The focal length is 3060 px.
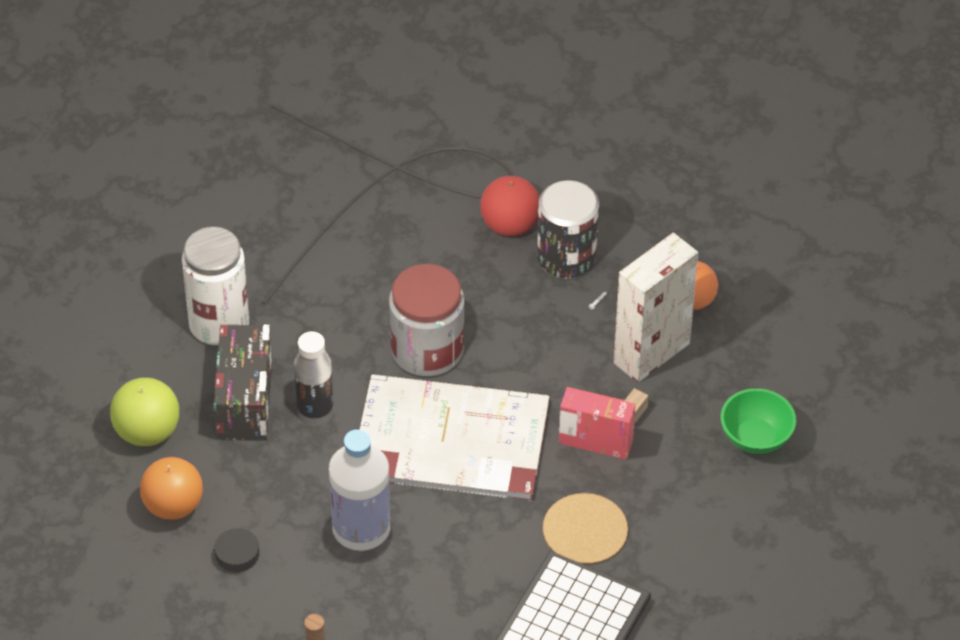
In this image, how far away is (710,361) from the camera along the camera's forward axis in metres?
3.749

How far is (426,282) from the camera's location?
3.672 meters

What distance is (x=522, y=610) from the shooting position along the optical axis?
3498 mm

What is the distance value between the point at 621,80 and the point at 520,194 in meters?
0.302

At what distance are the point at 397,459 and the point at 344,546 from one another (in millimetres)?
132

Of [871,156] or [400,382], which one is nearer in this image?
[400,382]

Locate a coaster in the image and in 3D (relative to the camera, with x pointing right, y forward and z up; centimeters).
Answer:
[585, 528], at (12.4, 358.6, -24.4)

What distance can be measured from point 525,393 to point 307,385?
27.1 cm

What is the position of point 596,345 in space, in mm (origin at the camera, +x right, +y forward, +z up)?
(143, 3763, -31)

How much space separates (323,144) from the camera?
3970mm

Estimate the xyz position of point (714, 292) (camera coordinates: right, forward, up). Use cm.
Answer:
(28.9, 377.4, 3.4)

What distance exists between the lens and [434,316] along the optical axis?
364.2 cm

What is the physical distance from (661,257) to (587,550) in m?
0.359

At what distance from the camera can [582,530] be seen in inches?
141.12

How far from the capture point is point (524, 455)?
11.947 feet

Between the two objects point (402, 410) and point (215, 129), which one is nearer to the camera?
point (402, 410)

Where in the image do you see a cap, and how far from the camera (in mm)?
(237, 550), 3549 mm

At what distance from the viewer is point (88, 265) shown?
151.16 inches
